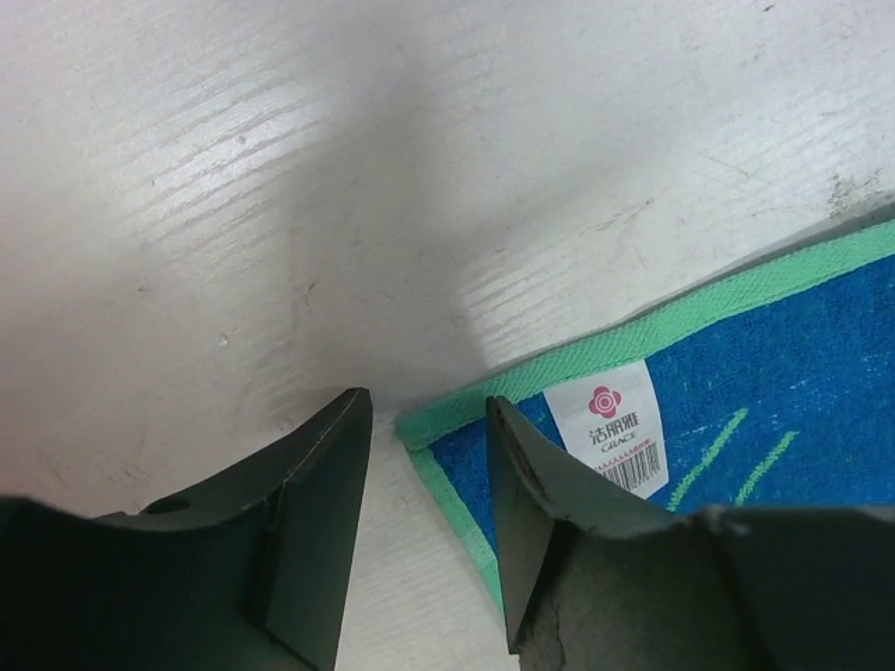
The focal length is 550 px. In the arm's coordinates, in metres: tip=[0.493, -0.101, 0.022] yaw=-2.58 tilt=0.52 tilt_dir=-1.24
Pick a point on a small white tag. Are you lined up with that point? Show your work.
Small white tag: at (607, 418)
Where the gripper would land: (424, 396)
Error right in the picture ≈ 0.055 m
Error up in the picture ≈ -0.011 m
Picture right, in the arm's axes = (cos(yaw), sin(yaw)) = (cos(-2.58), sin(-2.58)) = (-0.846, -0.533)
Picture up, in the arm's axes = (-sin(yaw), cos(yaw)) = (0.533, -0.846)
Move = error right × picture right + error up × picture up = 0.055 × (-0.846, -0.533) + (-0.011) × (0.533, -0.846) = (-0.052, -0.020) m
Target = tip + move = (0.493, -0.101) + (-0.052, -0.020) = (0.441, -0.121) m
Distance to move = √((-0.052)² + (-0.020)²) = 0.056 m
Lined up (within 0.02 m)? 0.056 ≥ 0.02, so no
